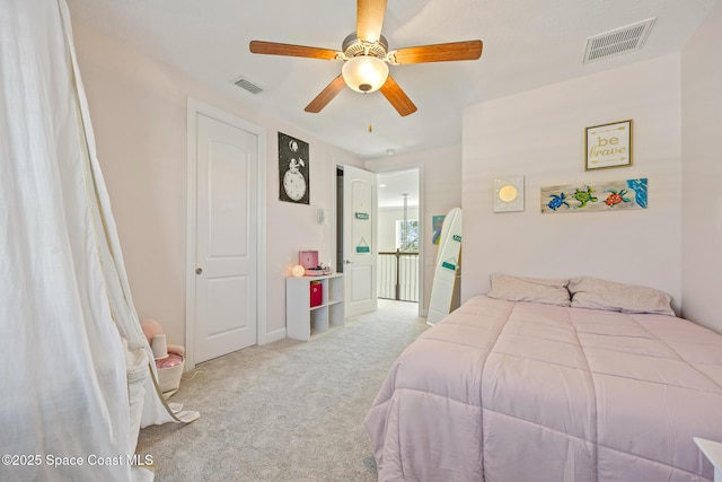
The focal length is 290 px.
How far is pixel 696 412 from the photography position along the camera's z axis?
2.82ft

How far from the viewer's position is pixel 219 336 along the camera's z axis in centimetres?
280

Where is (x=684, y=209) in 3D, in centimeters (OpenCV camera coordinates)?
(240, -23, 216)

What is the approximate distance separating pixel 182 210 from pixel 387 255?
15.1 ft

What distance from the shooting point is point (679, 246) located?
7.23 feet

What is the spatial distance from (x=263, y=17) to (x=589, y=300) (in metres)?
3.04

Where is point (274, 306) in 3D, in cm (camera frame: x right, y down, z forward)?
(-100, 75, 335)

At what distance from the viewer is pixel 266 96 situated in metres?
2.84

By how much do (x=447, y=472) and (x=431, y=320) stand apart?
2936 mm

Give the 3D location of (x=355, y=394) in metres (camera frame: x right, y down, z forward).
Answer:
(-0.04, 1.13, 2.15)

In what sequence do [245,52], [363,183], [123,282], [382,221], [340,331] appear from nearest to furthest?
[123,282] → [245,52] → [340,331] → [363,183] → [382,221]

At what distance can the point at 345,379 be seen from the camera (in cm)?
238

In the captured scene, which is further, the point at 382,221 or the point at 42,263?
the point at 382,221

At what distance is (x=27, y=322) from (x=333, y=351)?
2277mm

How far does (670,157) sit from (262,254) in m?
3.68

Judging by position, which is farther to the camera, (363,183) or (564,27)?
(363,183)

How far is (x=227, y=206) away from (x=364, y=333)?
2175 millimetres

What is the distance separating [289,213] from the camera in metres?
3.54

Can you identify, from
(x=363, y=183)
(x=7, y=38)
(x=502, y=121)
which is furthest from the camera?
(x=363, y=183)

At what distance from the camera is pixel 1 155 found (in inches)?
45.4

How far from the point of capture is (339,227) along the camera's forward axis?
458 centimetres

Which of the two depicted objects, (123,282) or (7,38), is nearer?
(7,38)

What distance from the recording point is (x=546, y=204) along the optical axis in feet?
8.76
